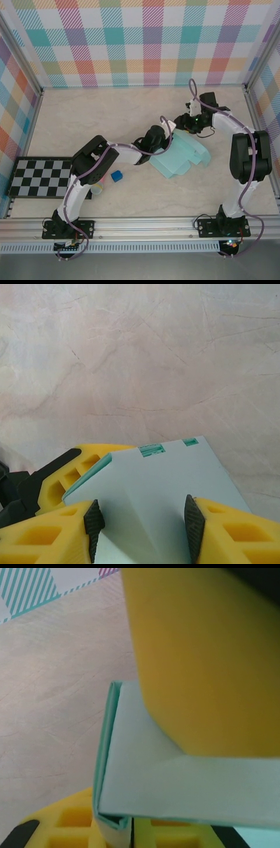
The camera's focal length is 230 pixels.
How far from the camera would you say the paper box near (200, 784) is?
Roughly 46 mm
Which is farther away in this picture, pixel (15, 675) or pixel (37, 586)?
Pixel (37, 586)
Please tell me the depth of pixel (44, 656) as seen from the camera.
Roughly 251 mm
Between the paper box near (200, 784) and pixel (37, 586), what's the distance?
Roughly 407 mm
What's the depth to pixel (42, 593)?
Roughly 360 mm
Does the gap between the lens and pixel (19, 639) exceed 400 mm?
No
